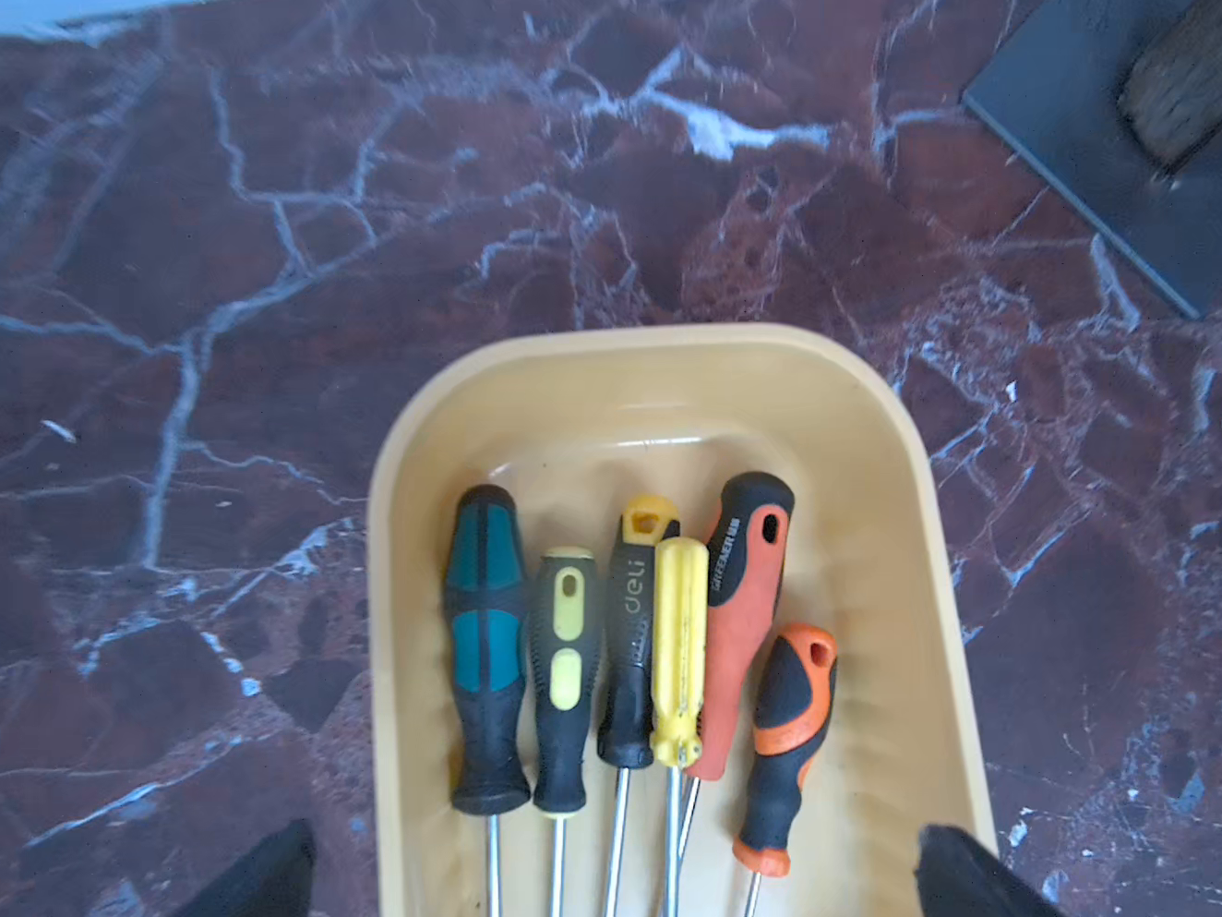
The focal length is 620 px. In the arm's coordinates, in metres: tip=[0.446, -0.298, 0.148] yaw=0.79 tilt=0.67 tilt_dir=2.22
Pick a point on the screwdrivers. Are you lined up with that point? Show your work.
Screwdrivers: at (629, 689)
Where the gripper would land if lowered vertically: (572, 739)
Offset right in the picture ≈ 0.019 m
Offset up in the picture ≈ 0.016 m
Picture right, in the arm's axes = (cos(yaw), sin(yaw)) = (cos(0.79), sin(0.79)) = (0.704, 0.710)
Picture up, in the arm's axes = (-sin(yaw), cos(yaw)) = (-0.710, 0.704)
Move = offset right * picture right + offset up * picture up = 0.019 * (0.704, 0.710) + 0.016 * (-0.710, 0.704) = (0.002, 0.025) m
Goal = tip + move = (0.446, -0.298) + (0.002, 0.025) = (0.448, -0.273) m
Distance to move = sqrt(0.002^2 + 0.025^2) = 0.025 m
Lined up (within 0.02 m)? 0.025 >= 0.02, so no
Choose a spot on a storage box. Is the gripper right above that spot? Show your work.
Storage box: at (917, 630)
Where the gripper would land if lowered vertically: (572, 739)
Offset right in the picture ≈ 0.103 m
Offset up in the picture ≈ 0.033 m
Picture right, in the arm's axes = (cos(yaw), sin(yaw)) = (cos(0.79), sin(0.79)) = (0.704, 0.710)
Picture up, in the arm's axes = (-sin(yaw), cos(yaw)) = (-0.710, 0.704)
Move = offset right * picture right + offset up * picture up = 0.103 * (0.704, 0.710) + 0.033 * (-0.710, 0.704) = (0.049, 0.096) m
Goal = tip + move = (0.446, -0.298) + (0.049, 0.096) = (0.495, -0.202) m
Distance to move = sqrt(0.049^2 + 0.096^2) = 0.108 m
Lined up (within 0.02 m)? 0.108 >= 0.02, so no
